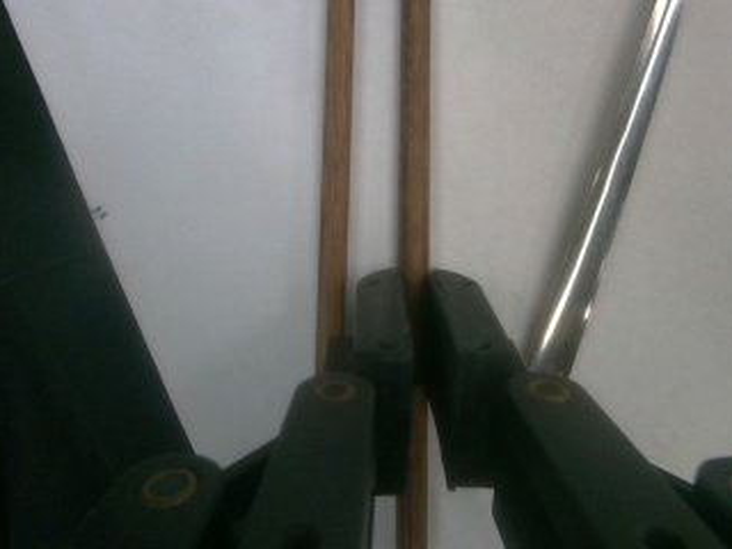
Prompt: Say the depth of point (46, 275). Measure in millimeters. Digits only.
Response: 114

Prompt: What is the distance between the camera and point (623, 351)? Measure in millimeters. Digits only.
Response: 113

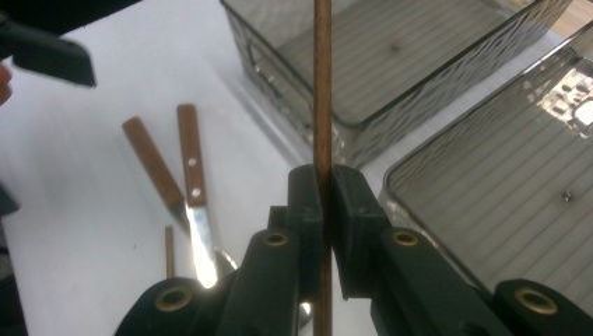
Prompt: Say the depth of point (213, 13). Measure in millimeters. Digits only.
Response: 329

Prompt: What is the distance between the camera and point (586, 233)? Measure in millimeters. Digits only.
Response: 209

